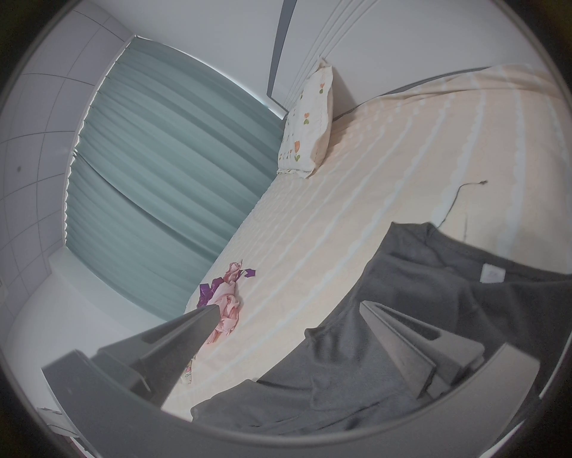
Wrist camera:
[request] Next, the distance between point (265, 196) and point (319, 233).
(a) 0.42 meters
(b) 0.81 meters
(c) 0.11 meters
(d) 0.21 meters
[reply] (b)
[request] Estimate the camera's range to point (179, 306).
(a) 3.04 meters
(b) 0.99 meters
(c) 1.73 meters
[reply] (c)
[request] In the actual world, point (245, 120) is how far from point (312, 222)?
(a) 1.40 meters
(b) 2.08 meters
[reply] (a)
[request] how far point (271, 171) from point (171, 163)
(a) 0.66 meters
(b) 0.44 meters
(c) 1.51 meters
(d) 1.00 meters
[reply] (d)
[request] Please tell me the depth of point (312, 222) as seen from the camera.
(a) 0.33 meters
(b) 0.64 meters
[reply] (a)
